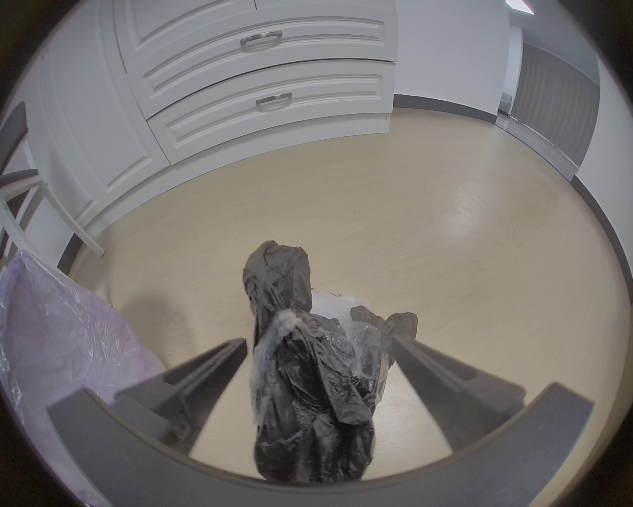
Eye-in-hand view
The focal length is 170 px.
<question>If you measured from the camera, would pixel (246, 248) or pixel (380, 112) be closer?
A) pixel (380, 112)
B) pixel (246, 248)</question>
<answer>B</answer>
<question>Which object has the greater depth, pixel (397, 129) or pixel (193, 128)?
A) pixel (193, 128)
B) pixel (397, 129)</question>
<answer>B</answer>
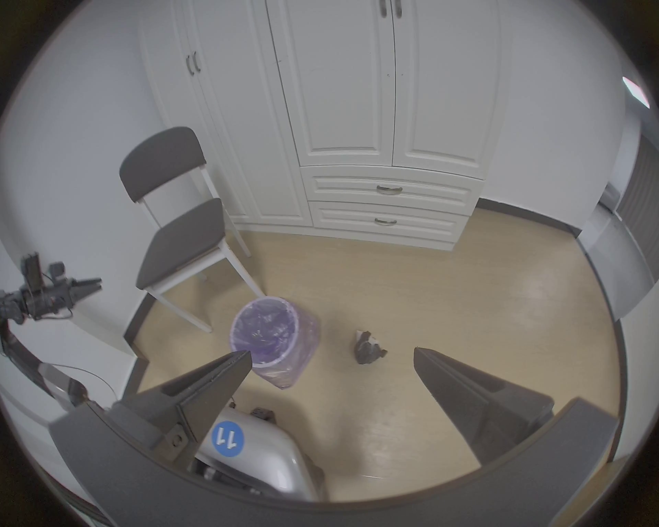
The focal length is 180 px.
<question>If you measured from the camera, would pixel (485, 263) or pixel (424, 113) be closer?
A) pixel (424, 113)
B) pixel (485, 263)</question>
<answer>A</answer>
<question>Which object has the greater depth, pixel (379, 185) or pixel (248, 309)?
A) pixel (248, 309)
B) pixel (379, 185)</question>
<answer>B</answer>
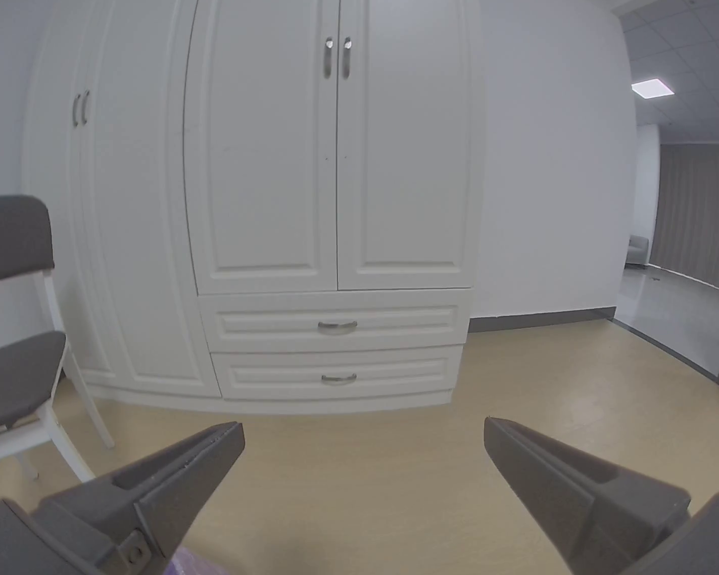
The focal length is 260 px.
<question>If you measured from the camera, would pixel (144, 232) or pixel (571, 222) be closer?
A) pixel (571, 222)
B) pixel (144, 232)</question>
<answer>B</answer>
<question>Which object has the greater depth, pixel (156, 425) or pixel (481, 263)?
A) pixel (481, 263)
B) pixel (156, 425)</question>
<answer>A</answer>
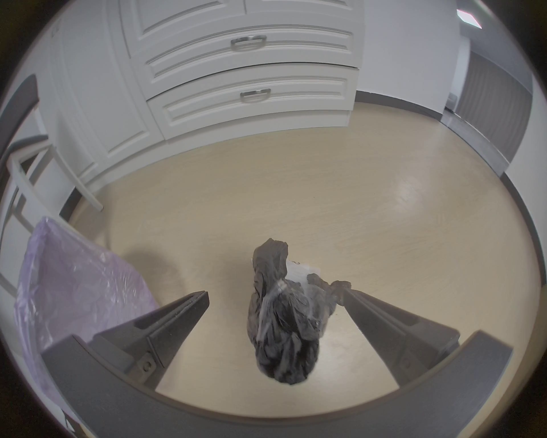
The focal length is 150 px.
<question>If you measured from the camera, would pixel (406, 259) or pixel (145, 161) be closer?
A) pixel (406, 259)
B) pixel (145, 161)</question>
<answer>A</answer>
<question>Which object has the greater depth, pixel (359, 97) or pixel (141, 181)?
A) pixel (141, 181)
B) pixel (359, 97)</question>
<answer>B</answer>
